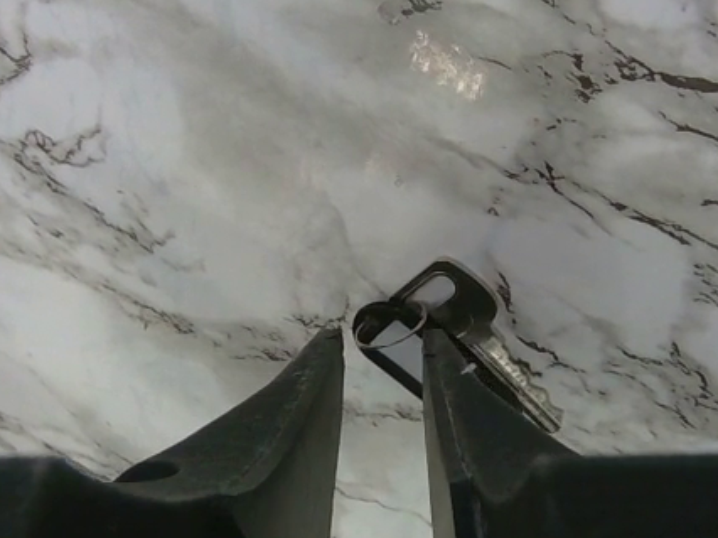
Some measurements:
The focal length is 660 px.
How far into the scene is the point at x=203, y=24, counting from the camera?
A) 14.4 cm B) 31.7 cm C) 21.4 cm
A) 14.4 cm
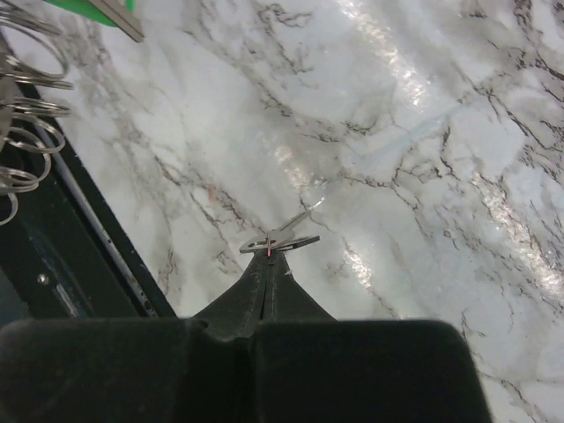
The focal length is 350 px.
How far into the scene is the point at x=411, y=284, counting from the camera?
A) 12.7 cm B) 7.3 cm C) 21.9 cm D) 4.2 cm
C) 21.9 cm
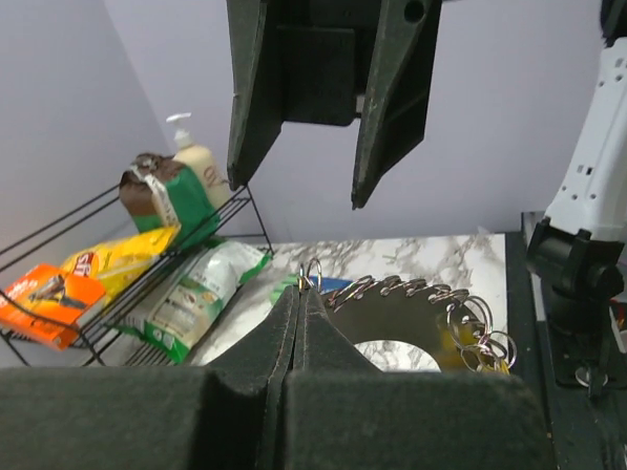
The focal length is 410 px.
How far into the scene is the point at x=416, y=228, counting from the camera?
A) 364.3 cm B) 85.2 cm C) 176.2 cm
B) 85.2 cm
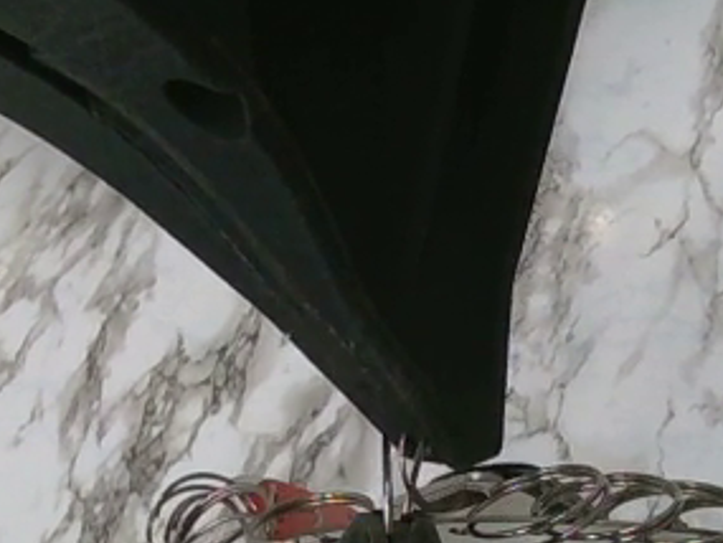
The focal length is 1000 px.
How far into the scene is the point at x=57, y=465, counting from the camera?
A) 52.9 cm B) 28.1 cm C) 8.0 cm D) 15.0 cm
A) 52.9 cm
